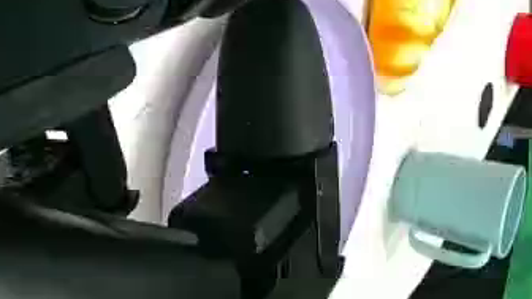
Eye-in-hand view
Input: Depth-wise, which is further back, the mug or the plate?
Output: the mug
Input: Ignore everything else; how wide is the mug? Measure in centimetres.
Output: 11.2cm
